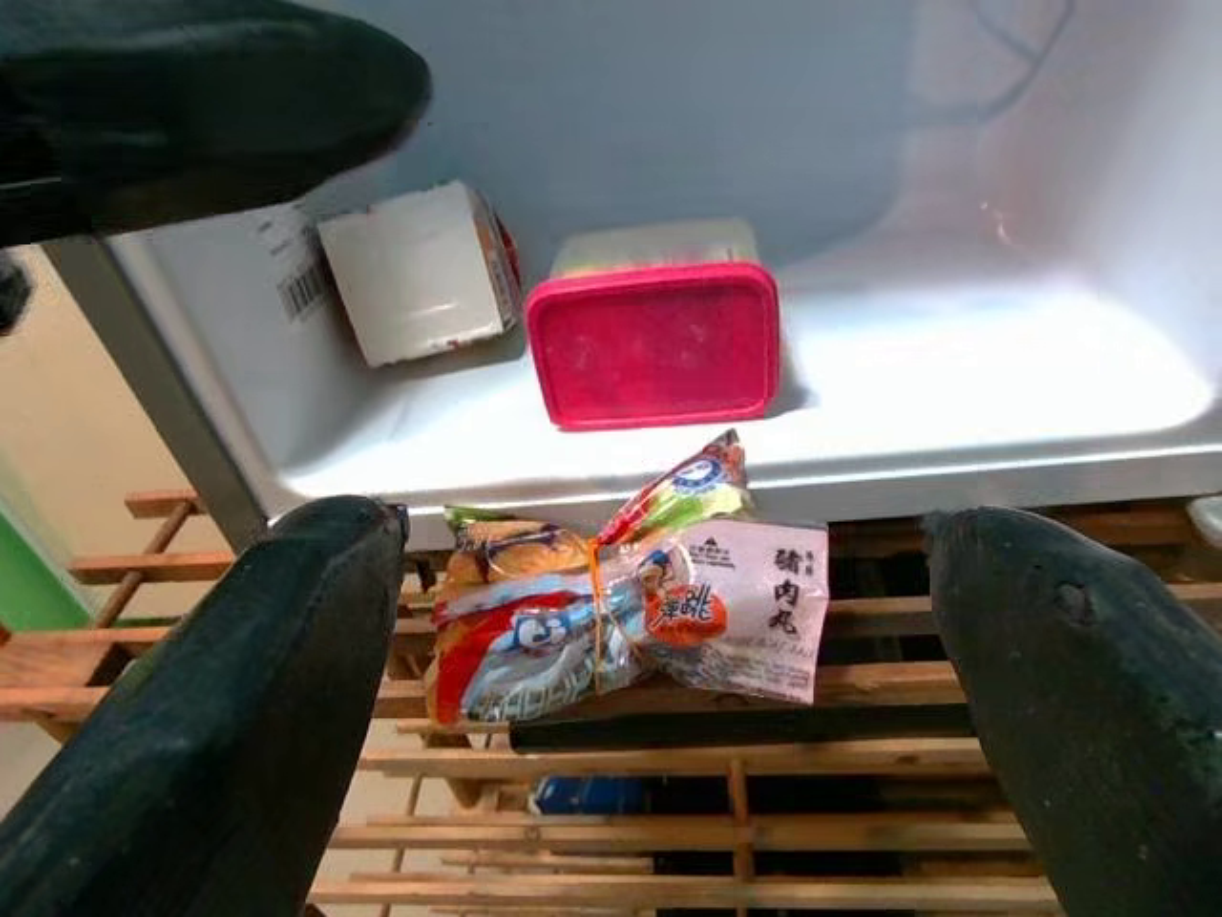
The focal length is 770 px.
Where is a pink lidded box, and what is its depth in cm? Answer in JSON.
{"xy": [655, 344], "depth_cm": 29.0}
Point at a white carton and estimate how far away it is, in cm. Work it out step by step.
Location: (421, 268)
Edge pixels: (400, 195), (452, 351)
Size in the image = sqrt((452 - 400)^2 + (351 - 195)^2) = 164 px
Real size: about 7.0 cm
Distance from the camera = focal length * real size / size in the image = 770 * 7.0 / 164 = 32.9 cm
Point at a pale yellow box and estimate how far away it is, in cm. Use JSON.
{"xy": [652, 243], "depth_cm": 31.2}
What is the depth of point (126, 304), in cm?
25.2
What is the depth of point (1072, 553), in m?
0.076
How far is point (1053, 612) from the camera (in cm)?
7.3
